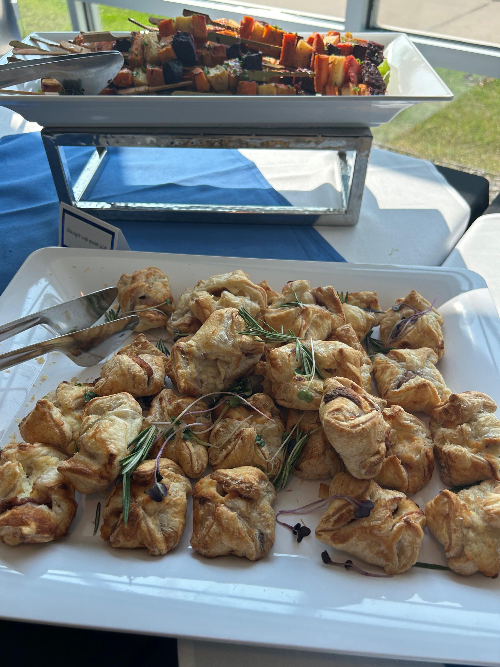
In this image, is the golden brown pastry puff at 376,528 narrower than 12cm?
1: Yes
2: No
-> 1
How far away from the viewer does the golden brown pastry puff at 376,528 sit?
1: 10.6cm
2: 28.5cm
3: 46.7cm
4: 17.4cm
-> 3
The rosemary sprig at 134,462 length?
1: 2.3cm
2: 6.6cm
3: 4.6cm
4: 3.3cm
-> 2
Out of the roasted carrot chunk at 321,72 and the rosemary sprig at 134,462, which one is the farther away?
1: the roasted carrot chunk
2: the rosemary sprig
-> 1
